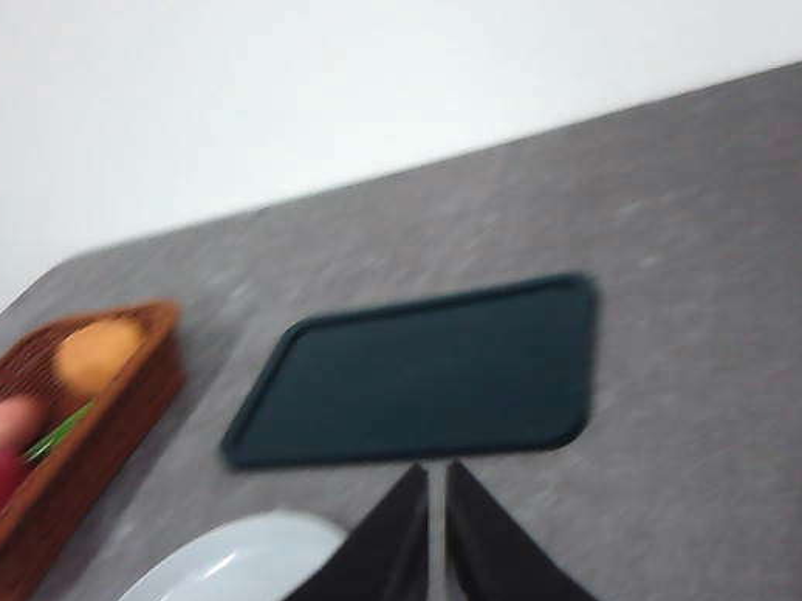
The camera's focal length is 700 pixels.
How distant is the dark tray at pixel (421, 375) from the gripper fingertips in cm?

36.3 cm in a straight line.

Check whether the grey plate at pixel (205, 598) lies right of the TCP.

No.

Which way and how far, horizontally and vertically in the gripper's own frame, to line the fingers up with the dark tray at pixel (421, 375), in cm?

It's 0.8 cm left and 14.1 cm down.

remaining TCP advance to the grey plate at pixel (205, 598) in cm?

Around 21.2 cm forward.

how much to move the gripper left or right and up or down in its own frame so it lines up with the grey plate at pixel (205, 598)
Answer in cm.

Go 13.1 cm left and 22.3 cm down.

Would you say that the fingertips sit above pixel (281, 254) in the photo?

No.

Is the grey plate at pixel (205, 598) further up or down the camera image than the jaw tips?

The grey plate at pixel (205, 598) is further down in the camera image.

